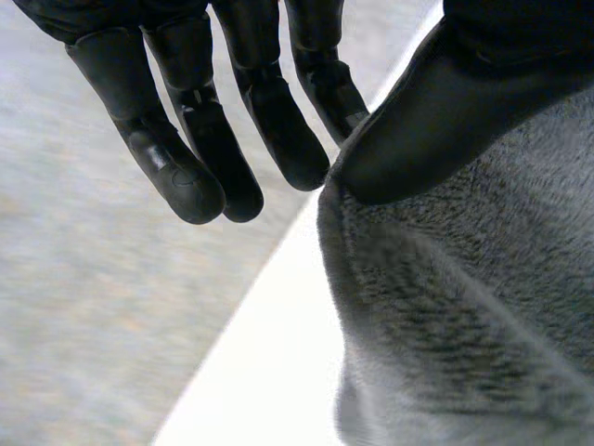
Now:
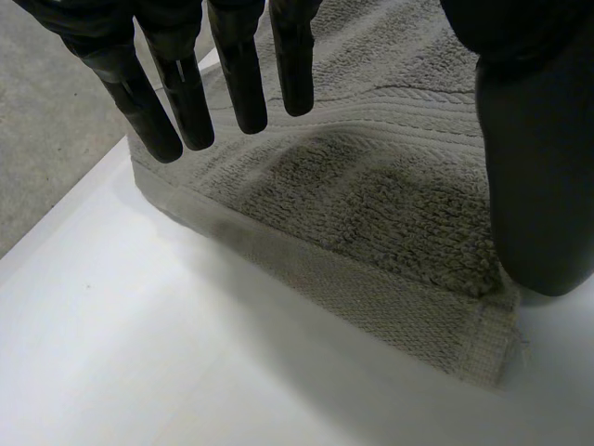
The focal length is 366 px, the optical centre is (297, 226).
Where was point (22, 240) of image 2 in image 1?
[211, 357]
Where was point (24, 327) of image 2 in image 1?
out of view
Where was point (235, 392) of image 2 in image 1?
out of view
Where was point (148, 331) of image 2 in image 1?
out of view
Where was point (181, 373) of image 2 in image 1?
out of view
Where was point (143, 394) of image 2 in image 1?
out of view
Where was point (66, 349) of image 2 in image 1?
out of view
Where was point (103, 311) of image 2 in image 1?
out of view
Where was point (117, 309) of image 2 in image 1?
out of view
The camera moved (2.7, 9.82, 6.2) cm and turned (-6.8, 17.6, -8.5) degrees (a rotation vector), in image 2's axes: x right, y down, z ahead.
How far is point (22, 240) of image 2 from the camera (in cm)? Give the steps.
Match in image 1: (211, 357)
Lens distortion: small
Without the rotation = (211, 357) rotated by (6.8, -17.6, 8.5) degrees = (66, 300)
Disparity in y = 300 - 240 = 60 px
Pixels from centre = 300 - 226 = 74 px
Depth = (focal length * move down - pixels from centre * move ahead) / disparity = (366 * 9.82 - 74 * 6.2) / 60 = (3594.12 - 458.8) / 60 = 3135.32 / 60 = 52.3 cm
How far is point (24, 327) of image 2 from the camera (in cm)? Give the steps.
Match in image 1: out of view, so can't triangulate
Depth: about 27.1 cm
